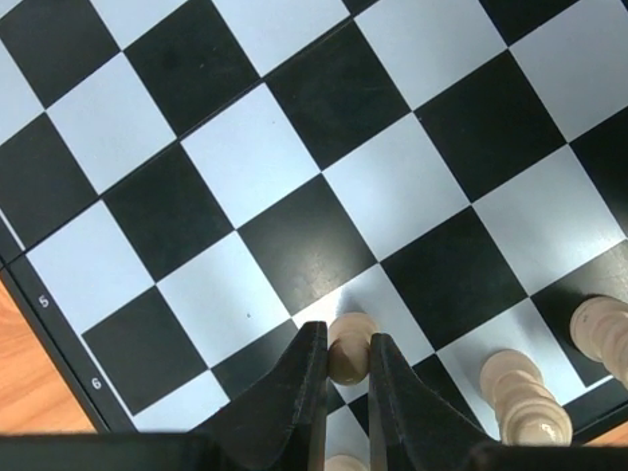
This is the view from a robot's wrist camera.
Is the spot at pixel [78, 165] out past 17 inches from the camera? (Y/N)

N.

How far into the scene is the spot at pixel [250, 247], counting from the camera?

7.0 inches.

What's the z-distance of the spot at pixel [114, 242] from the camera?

7.3 inches.

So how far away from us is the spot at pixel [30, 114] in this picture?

7.5 inches.

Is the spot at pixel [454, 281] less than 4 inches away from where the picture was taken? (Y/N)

N.

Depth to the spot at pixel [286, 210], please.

6.9 inches.

